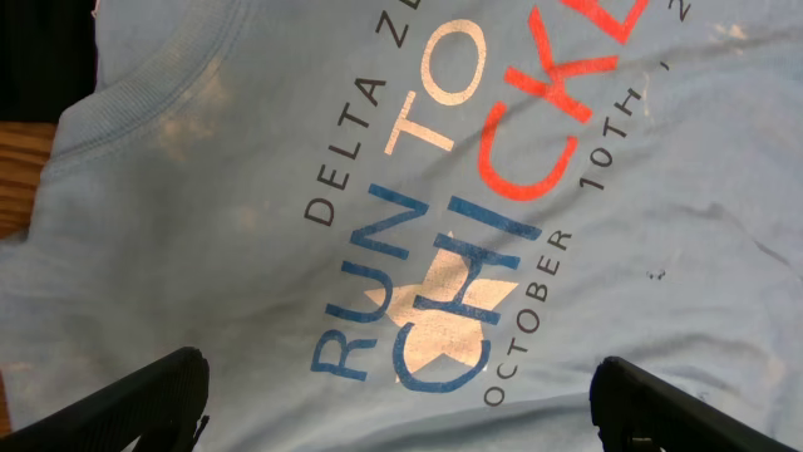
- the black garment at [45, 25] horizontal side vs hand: Left.
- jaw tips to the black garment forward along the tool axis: 3.8 inches.
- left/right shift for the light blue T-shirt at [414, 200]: Right: 0.3 inches.
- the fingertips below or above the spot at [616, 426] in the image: Above.
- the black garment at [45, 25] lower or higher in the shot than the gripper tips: Higher.
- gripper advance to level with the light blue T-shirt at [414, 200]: 4.8 inches.
